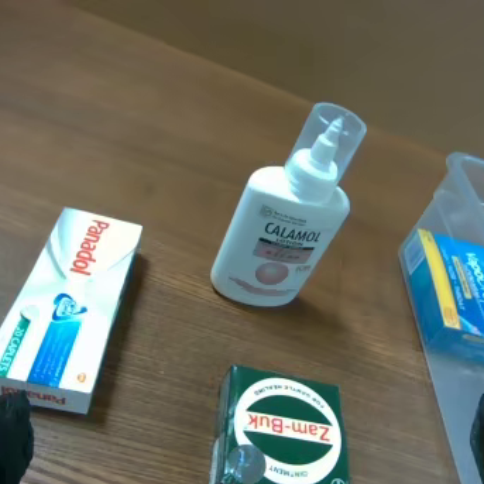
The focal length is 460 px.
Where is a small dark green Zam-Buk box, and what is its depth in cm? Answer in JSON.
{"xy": [280, 453], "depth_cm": 21.8}
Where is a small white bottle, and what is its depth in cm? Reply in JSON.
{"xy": [292, 209], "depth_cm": 25.1}
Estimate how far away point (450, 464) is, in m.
0.274
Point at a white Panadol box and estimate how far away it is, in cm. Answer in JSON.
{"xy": [43, 360], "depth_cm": 21.3}
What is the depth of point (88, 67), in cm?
46.7
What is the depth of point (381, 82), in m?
0.562
